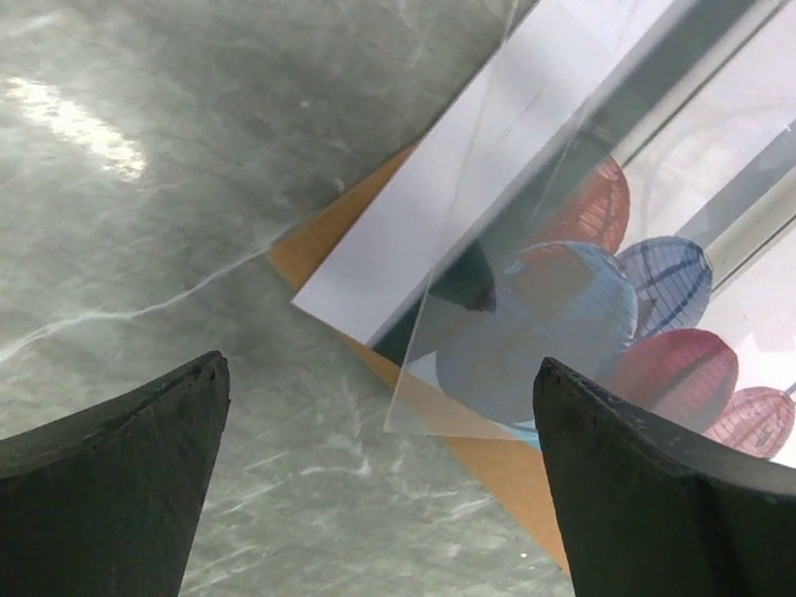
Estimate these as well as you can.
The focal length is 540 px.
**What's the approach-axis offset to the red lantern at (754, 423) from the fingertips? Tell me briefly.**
18 millimetres in the pointing direction.

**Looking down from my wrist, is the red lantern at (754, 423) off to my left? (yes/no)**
No.

